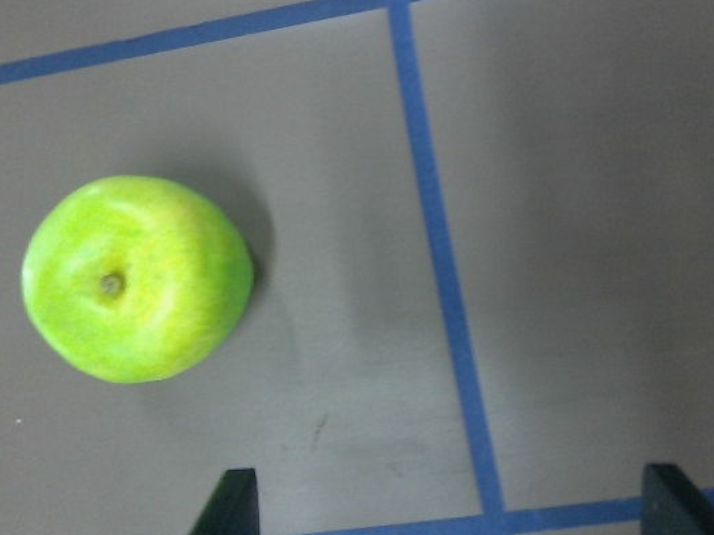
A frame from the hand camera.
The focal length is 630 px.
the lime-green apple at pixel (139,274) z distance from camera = 23.1 cm
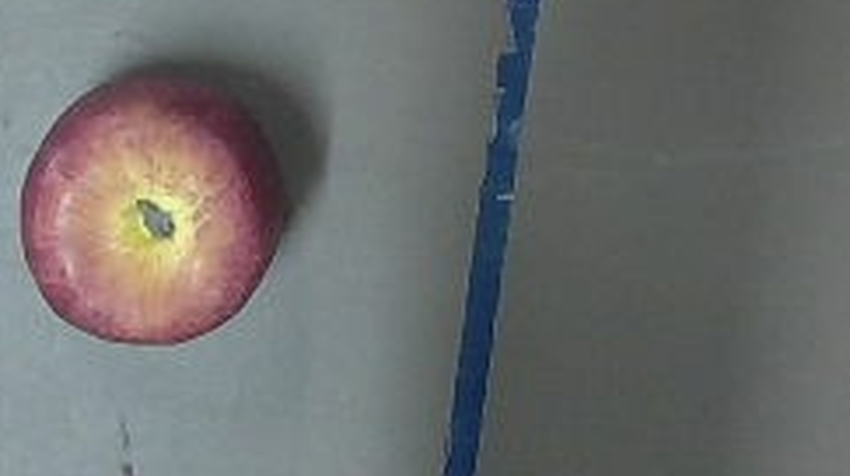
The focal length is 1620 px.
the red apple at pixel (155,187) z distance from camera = 43.5 cm
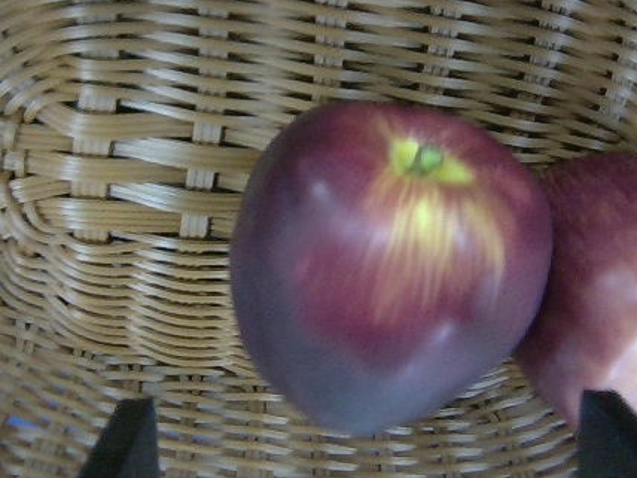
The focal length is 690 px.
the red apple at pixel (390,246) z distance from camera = 15.6 cm
